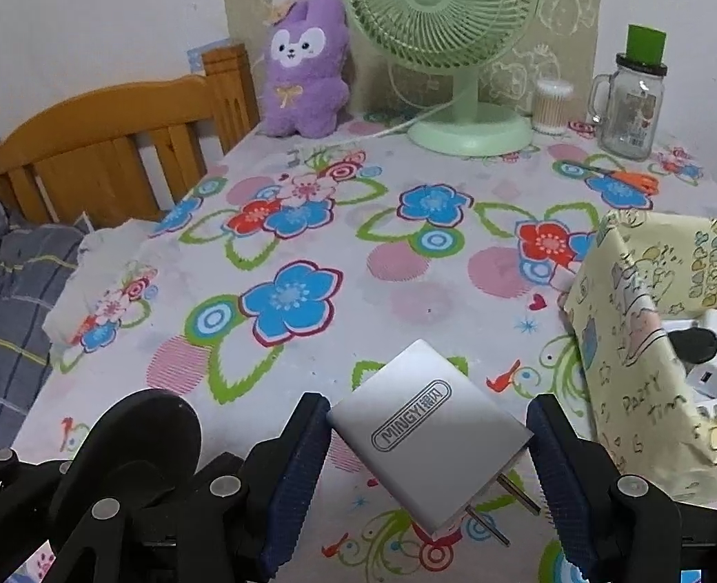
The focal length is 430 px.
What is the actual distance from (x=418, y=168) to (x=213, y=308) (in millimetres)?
286

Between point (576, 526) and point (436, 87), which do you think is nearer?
point (576, 526)

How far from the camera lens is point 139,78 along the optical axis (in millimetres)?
682

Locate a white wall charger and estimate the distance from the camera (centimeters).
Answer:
[433,434], 10.6 centimeters

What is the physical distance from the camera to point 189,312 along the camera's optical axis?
34.6 cm

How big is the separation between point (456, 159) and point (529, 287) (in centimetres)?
24.2

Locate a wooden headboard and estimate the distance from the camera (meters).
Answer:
(116, 147), 0.758 meters

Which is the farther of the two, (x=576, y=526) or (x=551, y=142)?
(x=551, y=142)

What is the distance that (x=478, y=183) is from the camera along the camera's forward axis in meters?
0.444

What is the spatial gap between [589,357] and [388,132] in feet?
1.456

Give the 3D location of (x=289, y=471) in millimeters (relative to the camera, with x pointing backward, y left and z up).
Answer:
(-87, 16, -39)

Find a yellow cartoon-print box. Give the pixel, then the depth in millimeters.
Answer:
[639,409], 154 millimeters

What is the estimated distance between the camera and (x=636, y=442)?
154 mm

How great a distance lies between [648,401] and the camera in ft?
0.480

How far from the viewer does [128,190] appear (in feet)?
2.720

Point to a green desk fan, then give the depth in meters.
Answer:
(443, 30), 0.373 meters

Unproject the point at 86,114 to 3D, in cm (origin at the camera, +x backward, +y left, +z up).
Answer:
(-70.9, 59.4, 36.6)

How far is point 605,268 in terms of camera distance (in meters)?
0.206

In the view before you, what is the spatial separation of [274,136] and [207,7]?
0.932 feet

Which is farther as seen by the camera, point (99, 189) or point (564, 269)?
point (99, 189)

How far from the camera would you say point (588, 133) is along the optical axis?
0.537 metres
